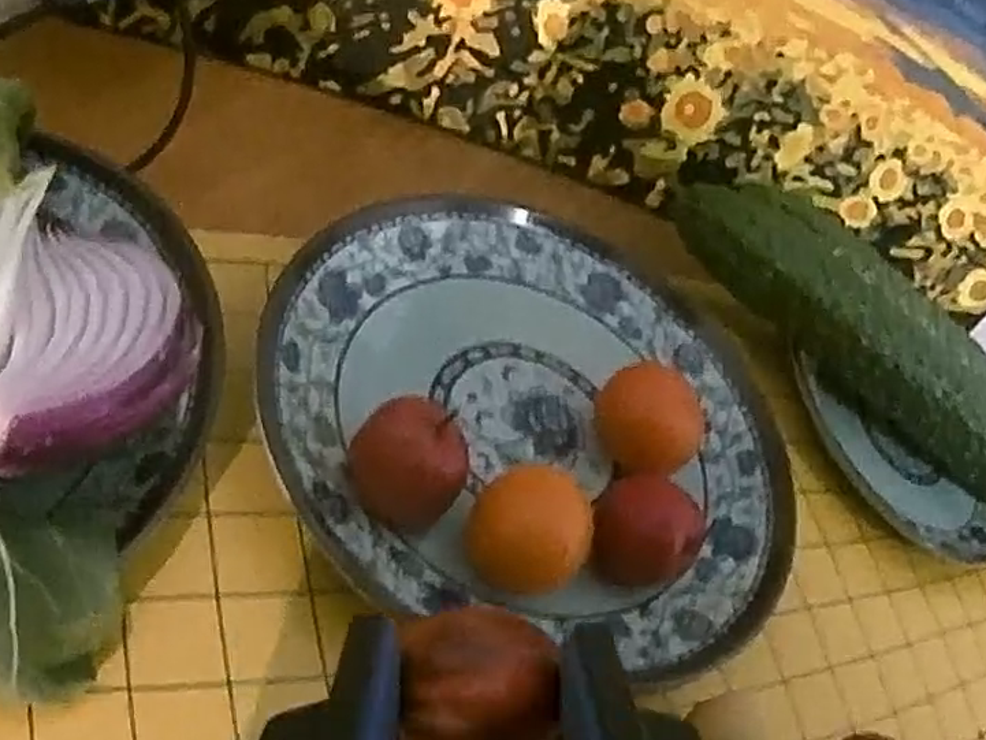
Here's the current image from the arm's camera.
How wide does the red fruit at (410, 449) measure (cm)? 2.9 cm
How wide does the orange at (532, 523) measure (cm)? 3.2 cm
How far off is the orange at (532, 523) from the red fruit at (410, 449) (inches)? 1.4 in
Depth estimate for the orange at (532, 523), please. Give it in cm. 20.5 cm
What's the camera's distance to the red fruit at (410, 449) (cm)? 20.3 cm
